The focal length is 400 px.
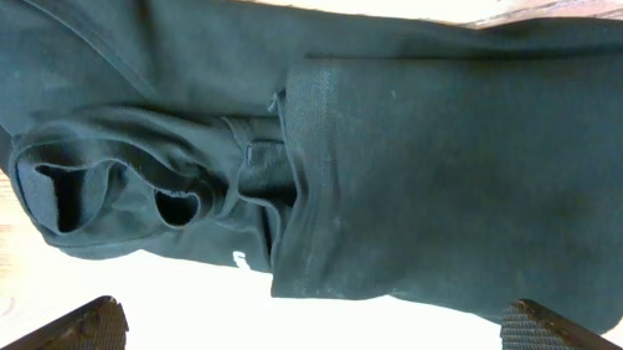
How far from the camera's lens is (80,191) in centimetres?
24.5

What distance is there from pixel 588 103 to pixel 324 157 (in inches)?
4.95

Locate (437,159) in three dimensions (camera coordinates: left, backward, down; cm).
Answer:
(-6.4, -20.5, -0.8)

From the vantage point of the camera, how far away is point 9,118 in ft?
0.818

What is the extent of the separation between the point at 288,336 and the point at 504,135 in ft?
0.726

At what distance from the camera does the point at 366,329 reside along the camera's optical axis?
287 mm

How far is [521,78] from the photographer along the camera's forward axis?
183mm

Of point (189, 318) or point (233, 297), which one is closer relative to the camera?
point (233, 297)

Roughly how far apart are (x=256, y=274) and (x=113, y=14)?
19.5 cm

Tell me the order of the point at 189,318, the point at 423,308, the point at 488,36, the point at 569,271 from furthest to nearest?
the point at 189,318 → the point at 423,308 → the point at 569,271 → the point at 488,36

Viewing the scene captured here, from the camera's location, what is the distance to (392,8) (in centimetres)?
19.6

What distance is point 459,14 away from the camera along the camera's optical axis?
0.615ft

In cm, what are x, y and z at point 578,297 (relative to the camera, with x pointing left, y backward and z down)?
(-14.2, -21.1, 6.5)

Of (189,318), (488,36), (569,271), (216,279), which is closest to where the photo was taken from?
(488,36)

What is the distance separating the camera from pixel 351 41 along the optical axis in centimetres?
20.7

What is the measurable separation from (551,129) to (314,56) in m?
0.121

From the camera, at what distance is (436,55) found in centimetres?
19.5

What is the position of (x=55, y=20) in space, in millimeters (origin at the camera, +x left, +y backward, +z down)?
(144, -225, -87)

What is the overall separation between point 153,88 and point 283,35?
0.082 meters

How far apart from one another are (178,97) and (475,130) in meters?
0.164

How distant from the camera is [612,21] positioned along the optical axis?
6.63 inches

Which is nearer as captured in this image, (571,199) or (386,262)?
(571,199)

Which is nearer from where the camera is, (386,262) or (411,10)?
(411,10)
